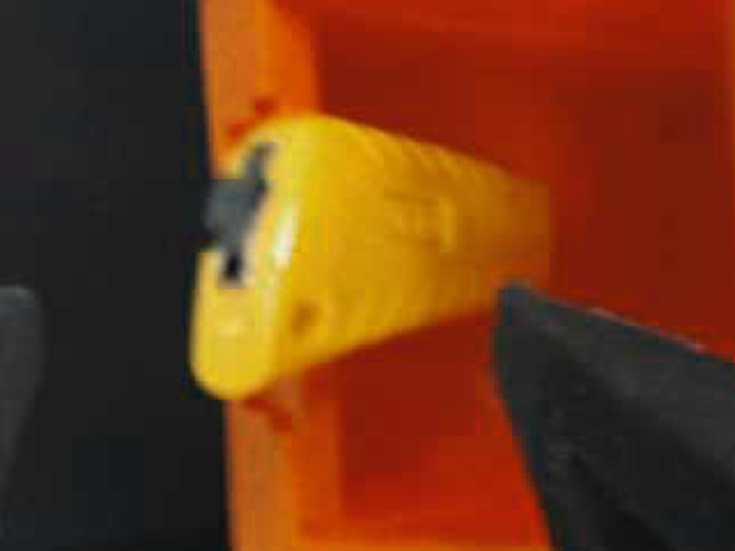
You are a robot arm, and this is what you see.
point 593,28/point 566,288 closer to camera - point 593,28
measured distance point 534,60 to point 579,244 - 51 millimeters
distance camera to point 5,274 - 366 millimeters
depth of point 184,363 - 406 millimeters
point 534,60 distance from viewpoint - 289 millimeters
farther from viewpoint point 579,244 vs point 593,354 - point 579,244
